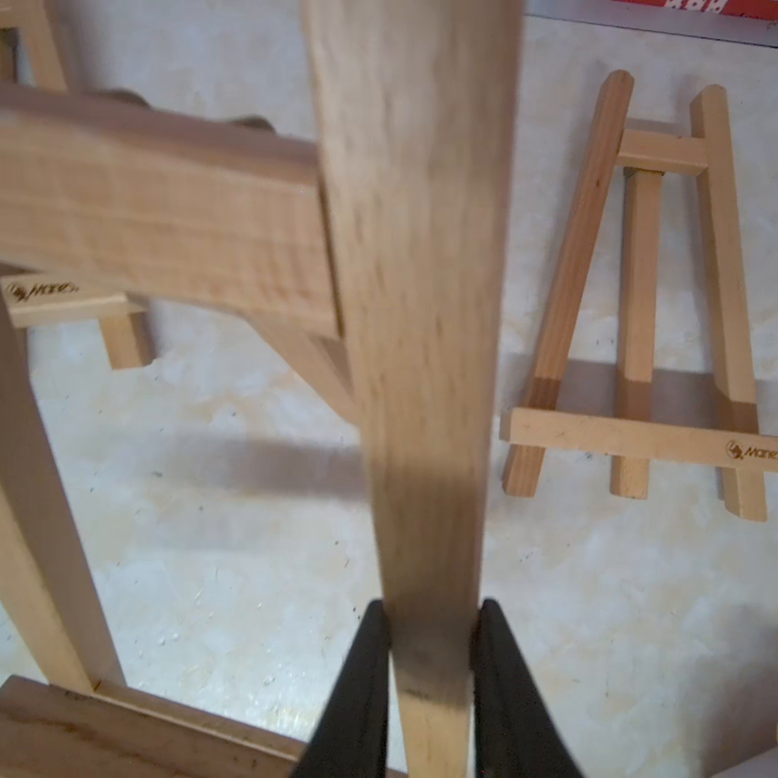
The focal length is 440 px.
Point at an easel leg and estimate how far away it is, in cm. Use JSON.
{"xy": [522, 474], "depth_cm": 27.9}
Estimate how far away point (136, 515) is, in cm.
27.6
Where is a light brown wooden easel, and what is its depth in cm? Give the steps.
Pixel: (651, 155)
Opposite edges: (660, 459), (698, 95)
Size in pixels = √((698 - 660)² + (459 - 95)²) = 366 px
Actual size ≈ 23.9 cm
Distance = focal length × actual size / size in pixels = 440 × 23.9 / 366 = 28.7 cm
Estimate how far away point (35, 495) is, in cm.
10.5
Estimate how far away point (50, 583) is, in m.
0.118
